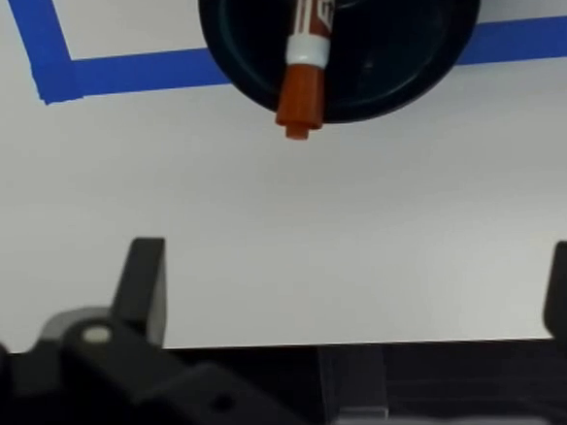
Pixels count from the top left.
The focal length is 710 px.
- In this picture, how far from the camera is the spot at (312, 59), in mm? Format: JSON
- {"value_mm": 278}
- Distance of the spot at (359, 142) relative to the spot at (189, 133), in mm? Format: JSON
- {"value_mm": 100}
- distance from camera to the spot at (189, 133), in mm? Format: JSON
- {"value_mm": 418}
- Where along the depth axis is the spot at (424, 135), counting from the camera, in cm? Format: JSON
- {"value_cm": 42}
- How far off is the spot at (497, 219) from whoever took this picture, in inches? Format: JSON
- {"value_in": 18}
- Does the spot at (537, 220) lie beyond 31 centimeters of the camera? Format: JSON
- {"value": true}
